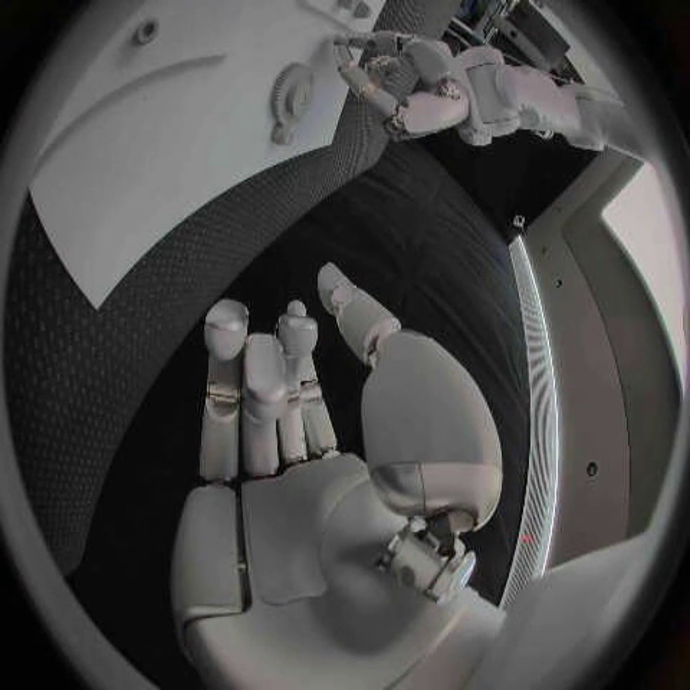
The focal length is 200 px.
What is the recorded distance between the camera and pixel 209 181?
0.436ft

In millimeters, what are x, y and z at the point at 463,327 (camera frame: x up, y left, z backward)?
(80, -735, -1016)

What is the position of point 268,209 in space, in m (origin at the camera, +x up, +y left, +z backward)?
(0.166, 0.113, -0.256)

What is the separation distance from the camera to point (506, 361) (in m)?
1.073

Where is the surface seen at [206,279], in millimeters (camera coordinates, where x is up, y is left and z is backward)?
(68, 178, -211)

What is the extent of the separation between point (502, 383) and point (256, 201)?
147.8cm

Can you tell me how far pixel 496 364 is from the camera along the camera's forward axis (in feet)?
3.378

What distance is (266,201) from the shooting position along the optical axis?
0.243 metres

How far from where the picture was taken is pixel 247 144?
0.145 meters

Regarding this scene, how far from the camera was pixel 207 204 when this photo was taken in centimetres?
15.2

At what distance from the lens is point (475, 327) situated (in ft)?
3.448

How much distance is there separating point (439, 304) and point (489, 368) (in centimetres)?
49.3

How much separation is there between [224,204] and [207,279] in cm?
8.4

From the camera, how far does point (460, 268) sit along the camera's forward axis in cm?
116.8

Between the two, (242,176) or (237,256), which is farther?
(237,256)

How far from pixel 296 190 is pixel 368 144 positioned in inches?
12.42

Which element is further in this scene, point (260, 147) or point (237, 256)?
point (237, 256)

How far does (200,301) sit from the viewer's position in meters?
0.221

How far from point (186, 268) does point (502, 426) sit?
4.875 ft

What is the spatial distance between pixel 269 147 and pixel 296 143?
0.057m
